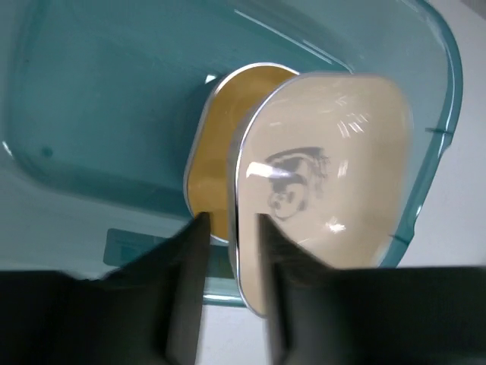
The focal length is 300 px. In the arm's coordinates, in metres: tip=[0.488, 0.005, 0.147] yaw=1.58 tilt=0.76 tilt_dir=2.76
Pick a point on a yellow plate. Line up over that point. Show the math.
Yellow plate: pixel (247, 85)
Spot straight below the gripper: (203, 191)
Error right in the picture ≈ 0.033 m
Error up in the picture ≈ 0.074 m
Picture right, in the arm's axes = (cos(yaw), sin(yaw)) = (cos(1.58), sin(1.58)) = (-0.009, 1.000)
Picture up, in the arm's axes = (-sin(yaw), cos(yaw)) = (-1.000, -0.009)
Move = error right · picture right + error up · picture up = 0.033 · (-0.009, 1.000) + 0.074 · (-1.000, -0.009) = (-0.074, 0.032) m
Target = tip + move = (0.488, 0.005) + (-0.074, 0.032) = (0.414, 0.037) m
Length of the move = √((-0.074)² + 0.032²) = 0.081 m
Lined up to begin with (within 0.02 m)? 0.081 ≥ 0.02, so no
